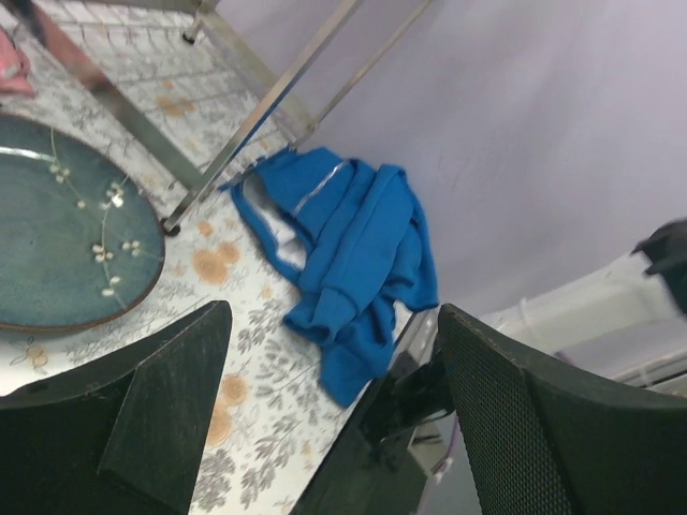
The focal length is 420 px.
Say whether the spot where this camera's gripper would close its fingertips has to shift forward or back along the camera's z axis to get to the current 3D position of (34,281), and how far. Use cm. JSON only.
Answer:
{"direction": "forward", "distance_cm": 16.4}

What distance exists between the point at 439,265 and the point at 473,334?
70.6 cm

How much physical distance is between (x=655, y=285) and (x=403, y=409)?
31.4 centimetres

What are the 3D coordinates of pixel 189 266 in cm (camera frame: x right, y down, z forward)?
(-15.5, 0.5, 44.7)

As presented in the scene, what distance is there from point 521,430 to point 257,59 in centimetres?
75.9

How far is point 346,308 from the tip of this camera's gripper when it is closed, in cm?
35.4

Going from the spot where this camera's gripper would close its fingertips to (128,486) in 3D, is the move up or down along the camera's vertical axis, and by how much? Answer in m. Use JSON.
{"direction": "down", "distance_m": 0.025}

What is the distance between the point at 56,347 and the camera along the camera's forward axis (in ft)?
1.01

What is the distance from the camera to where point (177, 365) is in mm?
102

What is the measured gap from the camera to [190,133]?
585mm

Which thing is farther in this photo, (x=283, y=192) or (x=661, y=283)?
(x=283, y=192)

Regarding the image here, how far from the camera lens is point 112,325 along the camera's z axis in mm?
350

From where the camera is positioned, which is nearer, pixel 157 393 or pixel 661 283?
pixel 157 393

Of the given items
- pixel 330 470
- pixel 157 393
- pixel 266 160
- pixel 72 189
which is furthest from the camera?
pixel 266 160

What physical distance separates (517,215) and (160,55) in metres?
0.63

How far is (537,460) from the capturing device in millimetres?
76

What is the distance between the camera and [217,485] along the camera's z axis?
0.34 meters

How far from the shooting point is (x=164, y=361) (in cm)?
9.5

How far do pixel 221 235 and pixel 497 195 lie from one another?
0.47 meters

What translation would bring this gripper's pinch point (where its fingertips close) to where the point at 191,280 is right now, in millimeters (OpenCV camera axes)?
(-148, 2, 290)

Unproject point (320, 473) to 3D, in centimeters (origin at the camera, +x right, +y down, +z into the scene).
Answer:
(-1.5, 21.2, 41.9)

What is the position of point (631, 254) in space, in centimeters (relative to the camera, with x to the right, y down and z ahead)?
(30.5, -0.7, 42.8)

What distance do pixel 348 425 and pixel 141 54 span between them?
586 millimetres

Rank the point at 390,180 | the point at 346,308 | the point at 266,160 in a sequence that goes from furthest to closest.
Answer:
the point at 390,180 > the point at 266,160 > the point at 346,308

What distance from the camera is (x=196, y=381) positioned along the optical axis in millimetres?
115

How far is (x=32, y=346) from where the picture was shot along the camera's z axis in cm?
29.9
